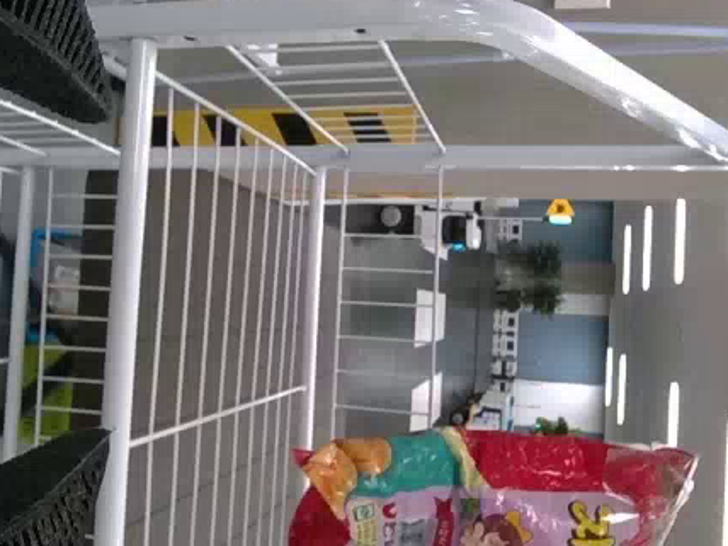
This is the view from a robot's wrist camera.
What's the camera's distance to the surface at (x=655, y=72)? In centimeters, please. Just the number.
142.4
How far is the surface at (x=28, y=165) from me, looking through this camera? In centimeters, please. Just the number.
58.9
In three-dimensional space, how far apart are the surface at (x=655, y=72) and the surface at (x=523, y=162)? In centimeters, please. Just the number.
111.7
Give the 3D distance separating the surface at (x=550, y=125) and the surface at (x=145, y=31). In centimeters, please. Just the number.
133.1
Distance of the surface at (x=523, y=162) from the lens? In centimeters, please. Just the number.
49.4
The surface at (x=75, y=164) and the surface at (x=643, y=477): which is further from the camera?
surface at (x=75, y=164)
